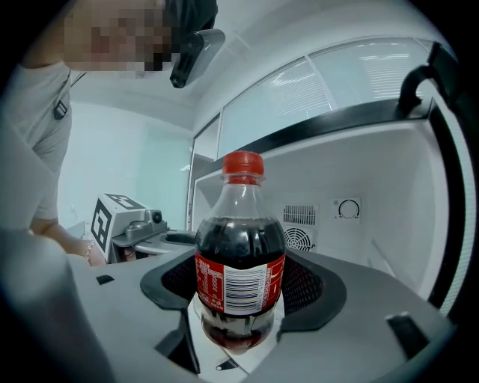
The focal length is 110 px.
### closer to camera: the round fan grille or the bottle? Reply in plain English.
Out of the round fan grille and the bottle, closest to the camera is the bottle.

### How long is the red plastic cap at its longest point? Reply in plain English.
The maximum extent of the red plastic cap is roughly 2.6 centimetres.

### How far does the red plastic cap lie from the point of view of this shot? Reply in plain English.
From the viewpoint of this photo, the red plastic cap is 6.6 centimetres away.

